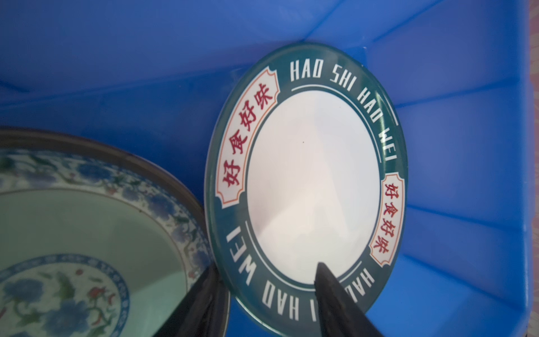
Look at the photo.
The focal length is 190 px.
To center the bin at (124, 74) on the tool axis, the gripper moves 7.3 centimeters left and 8.3 centimeters up.
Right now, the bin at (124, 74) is 12.0 centimeters from the gripper tips.
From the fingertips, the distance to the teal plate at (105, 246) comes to 7.6 centimeters.
